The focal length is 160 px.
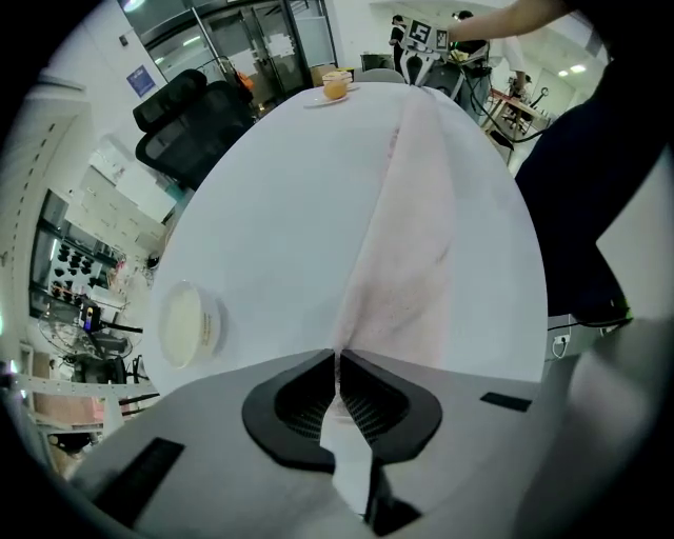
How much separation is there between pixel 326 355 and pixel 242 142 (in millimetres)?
563

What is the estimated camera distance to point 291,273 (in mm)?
176

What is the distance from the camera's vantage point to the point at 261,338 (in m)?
0.156

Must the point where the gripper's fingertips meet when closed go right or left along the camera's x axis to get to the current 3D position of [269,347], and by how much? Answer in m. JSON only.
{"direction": "left", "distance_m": 0.081}

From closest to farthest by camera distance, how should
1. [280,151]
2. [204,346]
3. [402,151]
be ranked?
[204,346] < [402,151] < [280,151]

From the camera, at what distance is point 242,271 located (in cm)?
18.9

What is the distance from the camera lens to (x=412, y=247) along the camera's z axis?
0.145 metres

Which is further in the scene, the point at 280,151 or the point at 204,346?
the point at 280,151

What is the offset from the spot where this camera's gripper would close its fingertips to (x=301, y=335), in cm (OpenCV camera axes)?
(-4.4, 1.3, 4.1)

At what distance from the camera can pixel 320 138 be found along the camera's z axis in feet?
0.890

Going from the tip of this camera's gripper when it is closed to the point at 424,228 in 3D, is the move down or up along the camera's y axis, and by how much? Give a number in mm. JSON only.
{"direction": "up", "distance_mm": 96}

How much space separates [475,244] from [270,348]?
0.843 ft

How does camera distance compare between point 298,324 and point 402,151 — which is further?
point 402,151

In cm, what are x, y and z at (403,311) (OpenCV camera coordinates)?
(5.9, 3.7, 13.2)

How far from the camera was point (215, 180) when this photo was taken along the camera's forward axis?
293mm

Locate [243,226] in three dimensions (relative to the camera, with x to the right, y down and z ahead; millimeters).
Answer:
(-142, -65, 216)

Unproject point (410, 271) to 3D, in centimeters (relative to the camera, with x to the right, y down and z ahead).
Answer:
(6.7, 0.1, 13.9)

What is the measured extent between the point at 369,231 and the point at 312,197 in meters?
0.099

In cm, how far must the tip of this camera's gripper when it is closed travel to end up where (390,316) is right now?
4.6

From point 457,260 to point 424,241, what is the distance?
0.045 m

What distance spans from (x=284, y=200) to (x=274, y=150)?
0.184 m

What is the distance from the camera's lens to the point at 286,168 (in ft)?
0.814

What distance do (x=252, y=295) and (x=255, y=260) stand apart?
0.045 meters

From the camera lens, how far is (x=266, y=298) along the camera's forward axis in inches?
6.73

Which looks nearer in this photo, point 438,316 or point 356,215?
point 438,316

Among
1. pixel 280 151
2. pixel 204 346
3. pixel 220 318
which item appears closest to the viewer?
pixel 204 346

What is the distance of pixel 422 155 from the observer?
19.5 centimetres
